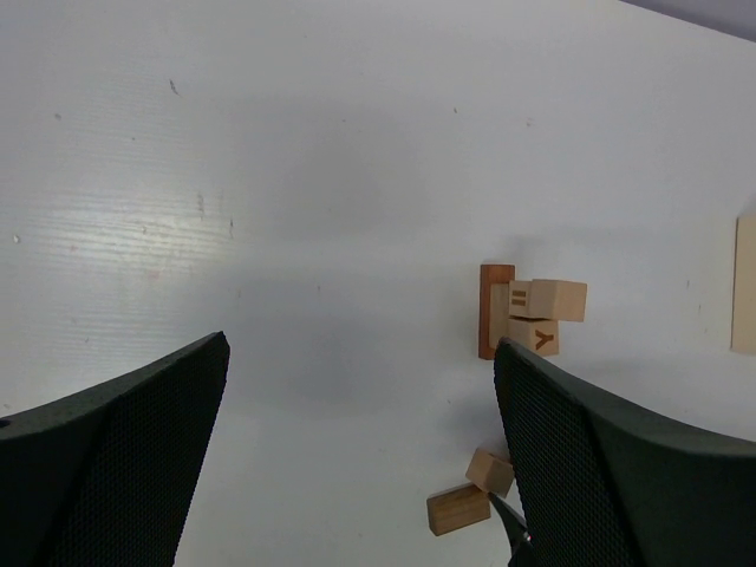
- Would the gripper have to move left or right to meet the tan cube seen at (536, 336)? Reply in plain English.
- Right, that's it.
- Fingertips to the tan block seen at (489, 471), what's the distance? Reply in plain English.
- Around 13.0 inches to the tan block seen at (489, 471).
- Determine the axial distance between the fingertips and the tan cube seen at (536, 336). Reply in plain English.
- About 5.0 inches along the axis.
